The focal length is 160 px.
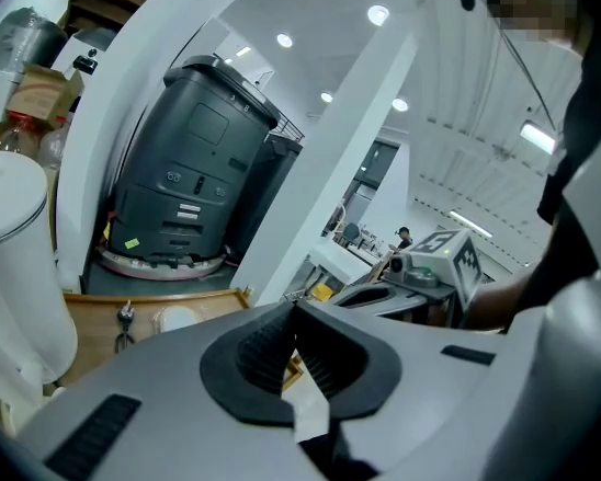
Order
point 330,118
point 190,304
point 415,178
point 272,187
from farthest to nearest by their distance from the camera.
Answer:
point 415,178 → point 272,187 → point 330,118 → point 190,304

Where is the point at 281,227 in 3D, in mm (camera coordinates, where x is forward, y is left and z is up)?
(798, 94, 64)

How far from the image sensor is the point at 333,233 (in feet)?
4.419

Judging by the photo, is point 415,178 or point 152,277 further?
point 415,178

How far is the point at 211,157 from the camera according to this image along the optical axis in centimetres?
59.4

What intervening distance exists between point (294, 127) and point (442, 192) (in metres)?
5.201

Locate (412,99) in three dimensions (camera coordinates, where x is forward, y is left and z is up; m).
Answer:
(1.356, -1.392, 1.673)

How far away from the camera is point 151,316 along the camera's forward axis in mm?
254

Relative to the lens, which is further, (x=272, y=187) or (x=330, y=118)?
(x=272, y=187)

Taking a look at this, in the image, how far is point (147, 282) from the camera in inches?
23.78

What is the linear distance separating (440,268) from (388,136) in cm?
711.1

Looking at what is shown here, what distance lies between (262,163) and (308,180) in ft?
1.708

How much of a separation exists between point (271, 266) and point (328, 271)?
30.5cm

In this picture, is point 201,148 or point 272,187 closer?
point 201,148

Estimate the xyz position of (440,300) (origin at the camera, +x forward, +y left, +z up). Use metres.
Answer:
(0.121, -0.126, -0.057)

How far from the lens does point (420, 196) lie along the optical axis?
4356mm

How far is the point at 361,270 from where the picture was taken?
1.178 metres

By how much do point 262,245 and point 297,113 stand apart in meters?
6.212

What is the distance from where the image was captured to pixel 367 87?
0.594 m

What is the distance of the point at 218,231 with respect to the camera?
0.862 m

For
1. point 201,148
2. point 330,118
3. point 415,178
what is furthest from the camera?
point 415,178

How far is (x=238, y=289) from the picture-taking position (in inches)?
18.45

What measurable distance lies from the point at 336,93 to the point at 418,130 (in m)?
2.170
